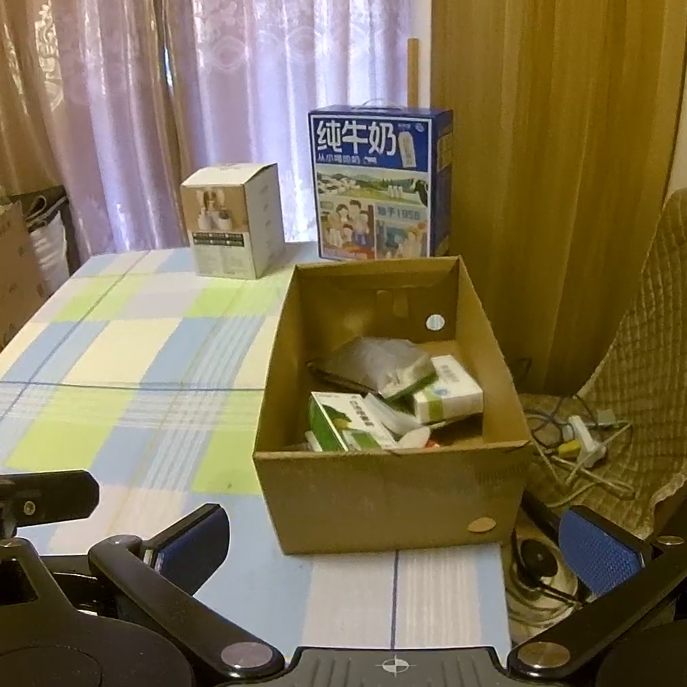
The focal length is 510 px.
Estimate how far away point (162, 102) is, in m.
1.44
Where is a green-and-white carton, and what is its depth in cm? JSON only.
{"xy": [344, 420], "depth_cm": 47.6}
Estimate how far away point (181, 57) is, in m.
1.35
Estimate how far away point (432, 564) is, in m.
0.44
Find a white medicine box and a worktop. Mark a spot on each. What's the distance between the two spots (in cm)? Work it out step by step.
White medicine box: at (451, 389), depth ≈ 52.9 cm
Worktop: at (124, 352), depth ≈ 70.6 cm
Gap across the image ≈ 47.6 cm
Depth gap = 70.6 − 52.9 = 17.7 cm
Distance = √(gap across the image² + depth gap²) = √(47.6² + 17.7²) = 50.8 cm
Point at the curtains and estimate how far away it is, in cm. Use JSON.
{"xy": [234, 76], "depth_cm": 144.8}
